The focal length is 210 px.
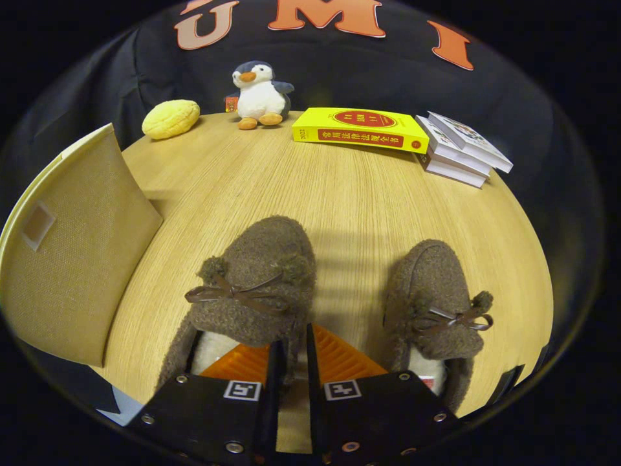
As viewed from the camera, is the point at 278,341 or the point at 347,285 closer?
the point at 278,341

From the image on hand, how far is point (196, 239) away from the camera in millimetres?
239

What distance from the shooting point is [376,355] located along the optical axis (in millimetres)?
162

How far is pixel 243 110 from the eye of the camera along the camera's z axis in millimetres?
419

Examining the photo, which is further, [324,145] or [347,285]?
[324,145]

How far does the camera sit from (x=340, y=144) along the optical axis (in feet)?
1.318

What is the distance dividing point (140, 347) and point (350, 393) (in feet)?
0.748

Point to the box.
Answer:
(72, 259)

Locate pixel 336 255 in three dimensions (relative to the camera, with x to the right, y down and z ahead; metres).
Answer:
(0.030, 0.029, 0.235)

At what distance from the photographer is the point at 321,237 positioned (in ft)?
0.818

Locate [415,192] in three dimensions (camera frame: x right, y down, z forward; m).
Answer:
(0.174, -0.077, 0.316)

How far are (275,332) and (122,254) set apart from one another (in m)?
0.213

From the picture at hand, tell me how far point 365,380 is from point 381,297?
0.480 feet

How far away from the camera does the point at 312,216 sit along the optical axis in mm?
269

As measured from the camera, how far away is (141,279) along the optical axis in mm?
194

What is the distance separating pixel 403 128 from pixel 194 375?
492 millimetres

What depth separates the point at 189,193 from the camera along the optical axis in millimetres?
293

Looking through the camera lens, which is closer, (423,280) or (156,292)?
(423,280)
